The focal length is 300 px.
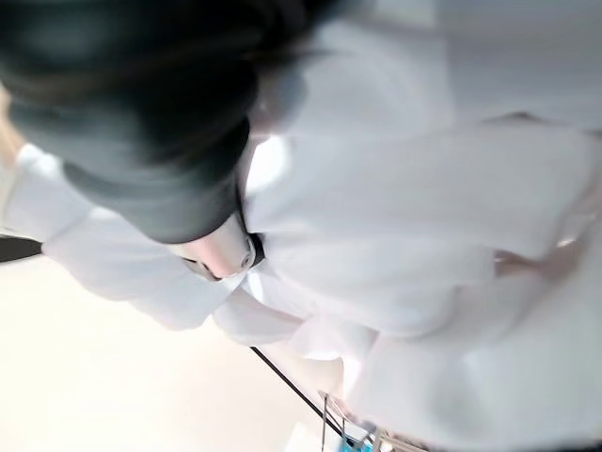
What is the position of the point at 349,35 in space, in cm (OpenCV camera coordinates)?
(1.3, -4.2, 6.1)

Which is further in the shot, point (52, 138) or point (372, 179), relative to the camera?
point (372, 179)

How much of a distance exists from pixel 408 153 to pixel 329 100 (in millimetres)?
25

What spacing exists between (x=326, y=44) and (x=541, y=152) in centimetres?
6.1

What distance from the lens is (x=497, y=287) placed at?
3.67 inches

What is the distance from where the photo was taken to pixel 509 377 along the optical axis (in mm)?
93

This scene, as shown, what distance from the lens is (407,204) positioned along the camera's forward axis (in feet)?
0.278

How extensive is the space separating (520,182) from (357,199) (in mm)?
43

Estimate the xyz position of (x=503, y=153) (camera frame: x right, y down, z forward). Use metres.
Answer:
(0.056, -0.022, 0.078)

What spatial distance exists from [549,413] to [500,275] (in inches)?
1.74

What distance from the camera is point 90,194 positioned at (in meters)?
0.084

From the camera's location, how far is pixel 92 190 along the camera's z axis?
81 mm

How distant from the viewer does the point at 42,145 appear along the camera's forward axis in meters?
0.064

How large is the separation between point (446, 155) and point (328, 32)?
4.2 cm

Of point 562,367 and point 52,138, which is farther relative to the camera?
point 562,367

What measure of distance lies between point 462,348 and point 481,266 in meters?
0.027

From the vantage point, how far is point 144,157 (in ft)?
0.206

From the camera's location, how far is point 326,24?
6.1 cm

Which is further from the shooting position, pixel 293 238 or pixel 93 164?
pixel 293 238

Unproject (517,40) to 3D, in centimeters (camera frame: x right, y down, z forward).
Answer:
(5.5, -4.7, 7.0)

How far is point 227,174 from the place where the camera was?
0.080m
